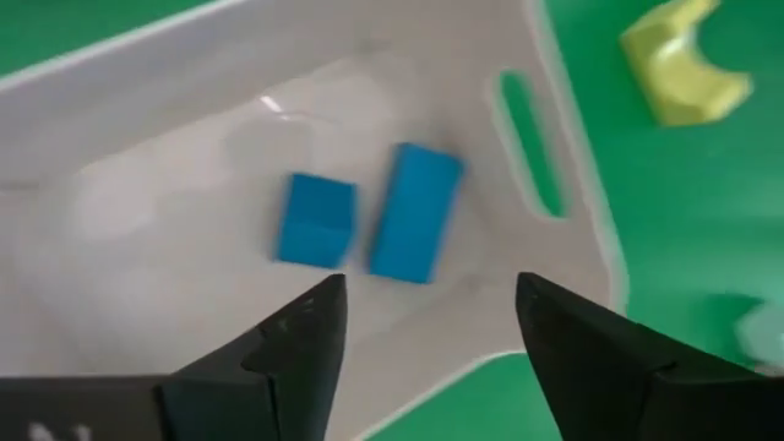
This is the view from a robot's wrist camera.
To get to the pale yellow-green block at <695, 92> in this view, which way must the white bin at <151, 152> slide, left or right? Right.
Which way across the photo must the blue block at <429, 170> be dragged so that it reaches the pale yellow-green block at <695, 92>? Answer right or left. Right.
For grasp planning: is the width of the blue block at <429, 170> less than 10 millimetres? True or false? False.
Image-space vertical direction needed to move the blue block at <429, 170> onto the pale yellow-green block at <695, 92>: up or down? Up.
